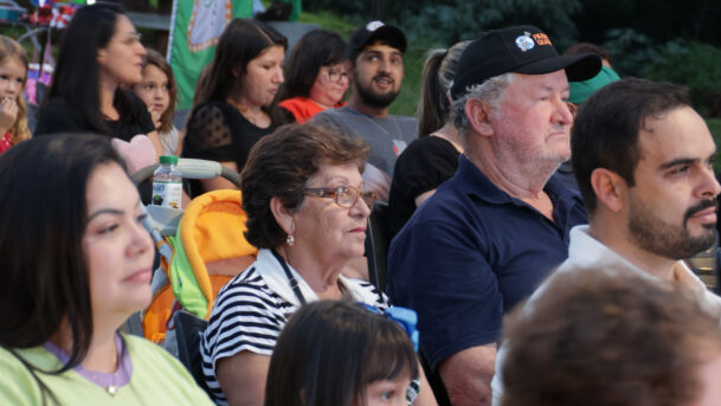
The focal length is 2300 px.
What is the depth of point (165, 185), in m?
8.66
